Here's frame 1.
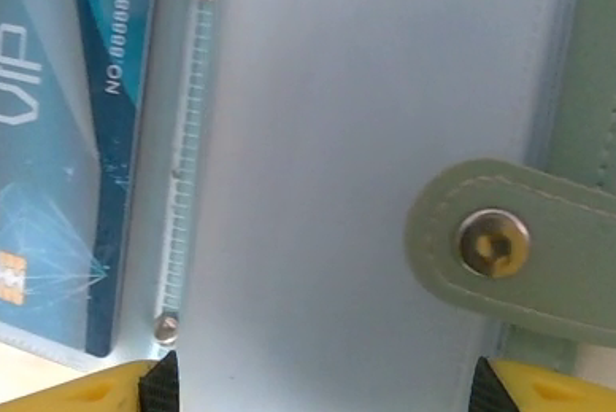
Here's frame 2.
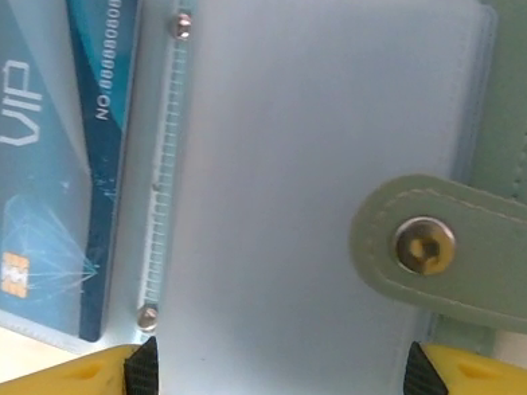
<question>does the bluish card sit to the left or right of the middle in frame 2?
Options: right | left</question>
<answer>left</answer>
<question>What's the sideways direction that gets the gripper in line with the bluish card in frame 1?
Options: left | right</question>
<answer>left</answer>
